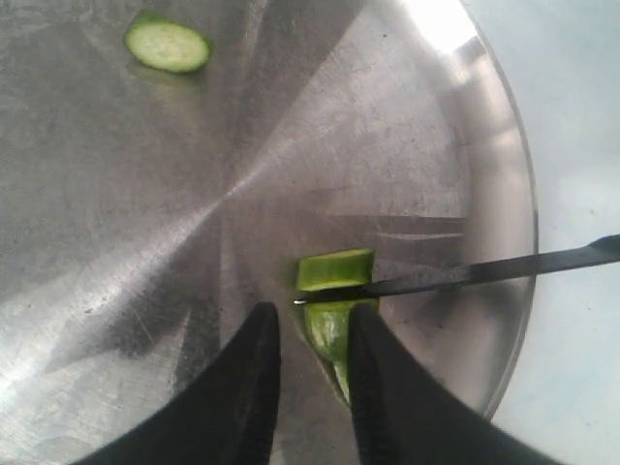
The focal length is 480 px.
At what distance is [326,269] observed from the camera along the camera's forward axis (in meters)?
0.157

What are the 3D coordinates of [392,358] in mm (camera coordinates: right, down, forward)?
(17, 29, 94)

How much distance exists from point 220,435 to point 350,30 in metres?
0.168

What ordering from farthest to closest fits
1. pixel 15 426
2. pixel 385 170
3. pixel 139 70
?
pixel 385 170
pixel 139 70
pixel 15 426

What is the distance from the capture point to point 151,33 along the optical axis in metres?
0.155

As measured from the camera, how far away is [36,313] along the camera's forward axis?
0.482 feet

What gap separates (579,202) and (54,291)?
217 millimetres

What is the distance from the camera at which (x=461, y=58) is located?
0.212m

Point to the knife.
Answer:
[466, 274]

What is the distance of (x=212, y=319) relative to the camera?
0.163 m

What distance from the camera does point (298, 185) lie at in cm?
18.1

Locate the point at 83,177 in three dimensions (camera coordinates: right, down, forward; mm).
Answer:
(-74, -11, 157)

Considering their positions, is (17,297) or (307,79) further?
(307,79)

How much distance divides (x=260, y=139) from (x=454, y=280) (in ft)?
0.310

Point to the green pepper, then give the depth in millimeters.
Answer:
(334,309), 156 millimeters

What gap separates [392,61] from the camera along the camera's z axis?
20.3 centimetres

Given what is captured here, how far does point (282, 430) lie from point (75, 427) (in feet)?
0.213

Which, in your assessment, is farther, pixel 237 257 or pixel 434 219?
pixel 434 219

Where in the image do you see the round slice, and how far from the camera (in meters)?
(166, 44), 0.158 meters

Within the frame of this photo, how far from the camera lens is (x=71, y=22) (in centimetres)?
16.4
